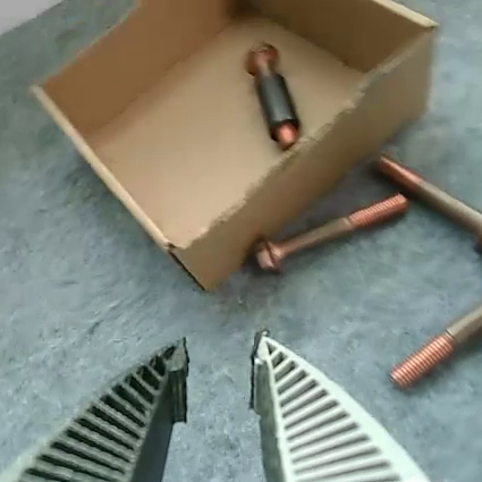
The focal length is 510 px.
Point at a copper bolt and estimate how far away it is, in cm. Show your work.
Location: (271, 254)
Endpoints: (256, 260), (405, 210)
Apparent size = √((405 − 256)² + (260 − 210)²) = 157 px
Physical size ≈ 7.4 cm
Depth = focal length × physical size / apparent size = 510 × 7.4 / 157 = 24.0 cm
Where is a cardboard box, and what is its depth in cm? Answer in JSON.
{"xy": [155, 102], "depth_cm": 32.6}
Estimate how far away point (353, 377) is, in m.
0.218
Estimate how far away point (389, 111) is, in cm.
24.4
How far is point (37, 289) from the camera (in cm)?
29.7
